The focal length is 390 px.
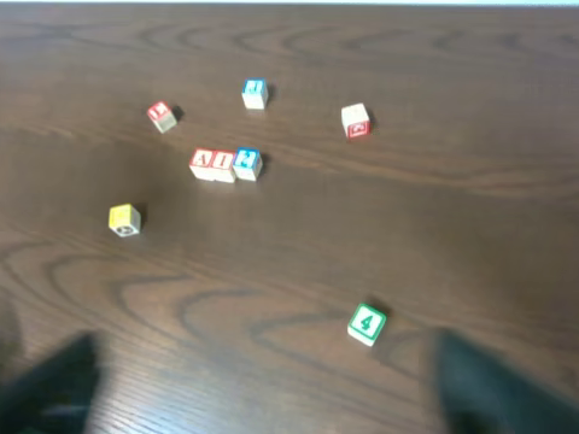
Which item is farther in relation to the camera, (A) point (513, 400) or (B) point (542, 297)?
(B) point (542, 297)

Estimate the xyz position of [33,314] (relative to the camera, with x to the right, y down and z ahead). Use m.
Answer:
(-0.337, 0.128, 0.488)

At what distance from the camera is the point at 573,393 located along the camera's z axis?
1.255ft

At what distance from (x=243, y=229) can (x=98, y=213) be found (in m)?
0.221

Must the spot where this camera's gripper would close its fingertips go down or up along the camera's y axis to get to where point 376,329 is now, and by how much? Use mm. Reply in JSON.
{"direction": "down", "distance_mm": 79}

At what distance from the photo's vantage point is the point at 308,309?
0.448 meters

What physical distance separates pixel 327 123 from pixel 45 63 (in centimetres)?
58.1

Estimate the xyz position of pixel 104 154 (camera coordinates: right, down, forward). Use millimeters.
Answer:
(-293, -98, 597)

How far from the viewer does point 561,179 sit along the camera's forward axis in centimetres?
48.2

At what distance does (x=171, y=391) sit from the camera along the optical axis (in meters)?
0.425

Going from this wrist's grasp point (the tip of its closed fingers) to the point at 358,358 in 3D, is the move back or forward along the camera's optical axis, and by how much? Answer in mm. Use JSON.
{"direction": "forward", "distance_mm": 324}

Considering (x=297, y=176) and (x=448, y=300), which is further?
(x=297, y=176)

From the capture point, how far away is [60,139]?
626 millimetres

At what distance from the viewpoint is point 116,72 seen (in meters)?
0.683

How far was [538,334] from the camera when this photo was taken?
0.409 metres

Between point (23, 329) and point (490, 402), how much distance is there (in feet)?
1.873

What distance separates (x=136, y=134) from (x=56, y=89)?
8.96 inches

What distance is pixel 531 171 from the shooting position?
1.613 feet

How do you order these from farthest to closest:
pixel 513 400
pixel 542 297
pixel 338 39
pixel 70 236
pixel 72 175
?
pixel 338 39 → pixel 72 175 → pixel 70 236 → pixel 542 297 → pixel 513 400

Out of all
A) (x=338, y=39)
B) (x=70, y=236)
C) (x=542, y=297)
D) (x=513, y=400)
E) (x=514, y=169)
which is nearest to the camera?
(x=513, y=400)

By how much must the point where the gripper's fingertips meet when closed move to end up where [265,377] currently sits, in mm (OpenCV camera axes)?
(-19, 139, 326)

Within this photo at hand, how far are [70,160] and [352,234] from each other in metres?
0.456

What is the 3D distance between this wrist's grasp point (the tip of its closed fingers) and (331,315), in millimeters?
360

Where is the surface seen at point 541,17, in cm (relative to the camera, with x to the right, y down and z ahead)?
(37.1, -29.6, 60.2)

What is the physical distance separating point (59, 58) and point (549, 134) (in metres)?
0.829

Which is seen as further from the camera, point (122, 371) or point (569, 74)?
point (569, 74)

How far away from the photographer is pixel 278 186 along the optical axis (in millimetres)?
529
